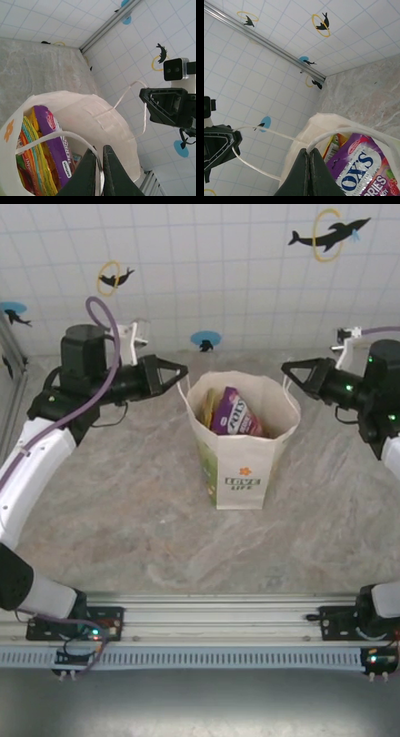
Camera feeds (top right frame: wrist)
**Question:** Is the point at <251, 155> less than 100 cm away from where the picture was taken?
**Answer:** Yes.

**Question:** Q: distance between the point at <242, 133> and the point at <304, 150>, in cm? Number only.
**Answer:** 75

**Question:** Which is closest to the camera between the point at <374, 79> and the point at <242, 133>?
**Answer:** point at <374, 79>

